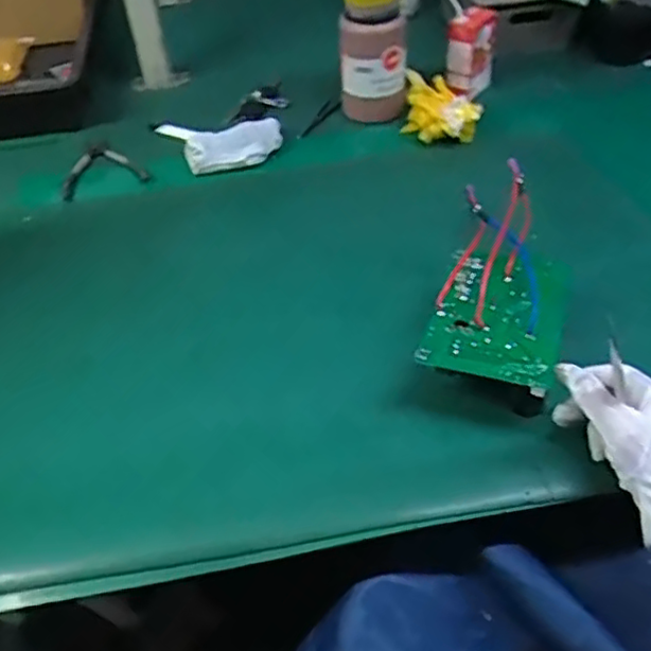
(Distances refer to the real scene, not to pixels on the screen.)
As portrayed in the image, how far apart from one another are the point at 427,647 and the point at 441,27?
89.9 cm

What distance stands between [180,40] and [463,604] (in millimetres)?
1040

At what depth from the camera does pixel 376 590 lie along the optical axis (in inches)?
21.59

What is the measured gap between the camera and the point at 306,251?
2.695 feet

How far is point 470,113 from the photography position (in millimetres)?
851

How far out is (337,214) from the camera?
0.835 metres

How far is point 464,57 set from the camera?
923 millimetres

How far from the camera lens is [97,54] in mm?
1082

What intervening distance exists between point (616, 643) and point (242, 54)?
95.1 centimetres

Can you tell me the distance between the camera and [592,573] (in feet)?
1.855

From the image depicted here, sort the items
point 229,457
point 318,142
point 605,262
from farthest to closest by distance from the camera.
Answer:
point 318,142 > point 605,262 > point 229,457

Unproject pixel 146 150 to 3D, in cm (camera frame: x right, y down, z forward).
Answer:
(-23.6, -23.2, 92.1)

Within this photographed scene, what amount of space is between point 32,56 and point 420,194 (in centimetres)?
70.5

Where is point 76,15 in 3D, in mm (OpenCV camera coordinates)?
(-404, -503, 1131)

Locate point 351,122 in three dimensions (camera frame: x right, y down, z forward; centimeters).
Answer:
(3.5, -27.6, 94.8)

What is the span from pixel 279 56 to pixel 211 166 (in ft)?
0.785

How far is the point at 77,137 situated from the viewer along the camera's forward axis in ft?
3.106

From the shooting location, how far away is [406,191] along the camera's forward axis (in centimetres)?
84.3

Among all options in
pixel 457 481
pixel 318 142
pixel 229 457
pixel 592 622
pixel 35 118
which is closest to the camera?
pixel 592 622

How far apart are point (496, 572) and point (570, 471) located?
0.100 metres

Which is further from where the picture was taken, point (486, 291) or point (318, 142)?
point (318, 142)

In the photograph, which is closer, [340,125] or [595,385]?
[595,385]
